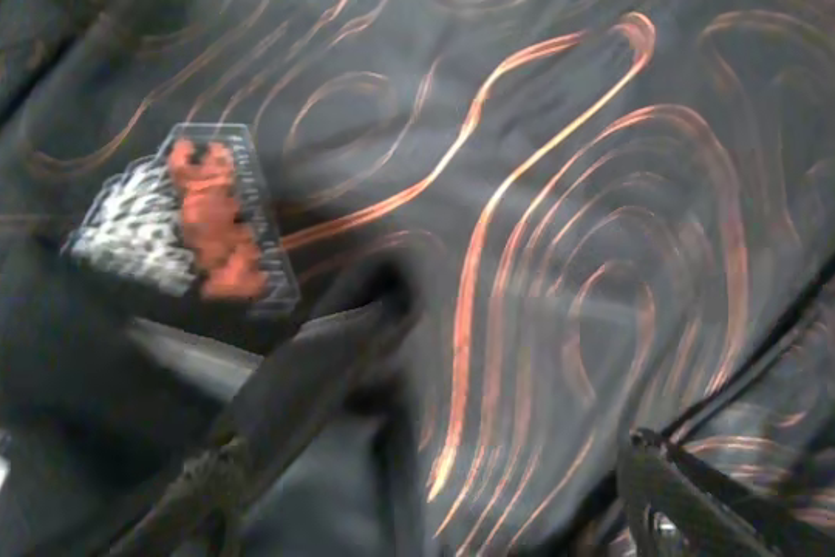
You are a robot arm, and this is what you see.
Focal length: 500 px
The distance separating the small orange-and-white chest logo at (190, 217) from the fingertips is 119 mm.
